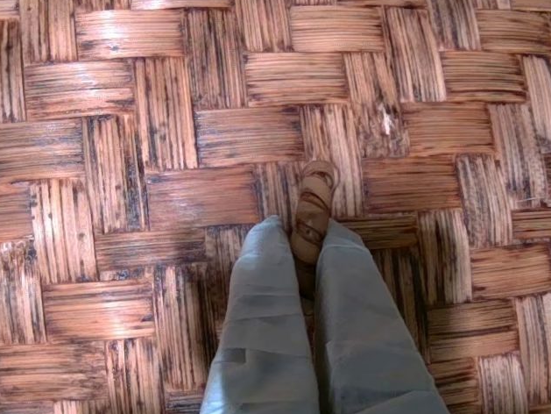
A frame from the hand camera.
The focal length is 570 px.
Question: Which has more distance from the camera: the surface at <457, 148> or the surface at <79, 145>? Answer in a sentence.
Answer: The farther one is the surface at <457, 148>.

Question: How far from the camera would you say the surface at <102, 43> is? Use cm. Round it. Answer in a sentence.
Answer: It's about 14 cm away.

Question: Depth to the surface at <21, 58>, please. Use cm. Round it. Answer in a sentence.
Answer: The camera is 14 cm from the surface at <21, 58>.

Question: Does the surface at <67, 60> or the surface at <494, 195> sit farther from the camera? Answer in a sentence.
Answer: The surface at <494, 195> is further away.

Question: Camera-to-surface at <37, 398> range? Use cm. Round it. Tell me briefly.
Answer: Roughly 14 cm.

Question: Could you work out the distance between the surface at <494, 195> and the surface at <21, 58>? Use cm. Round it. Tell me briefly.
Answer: Straight line: 13 cm.

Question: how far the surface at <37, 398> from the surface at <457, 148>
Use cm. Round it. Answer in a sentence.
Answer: That's roughly 13 cm.

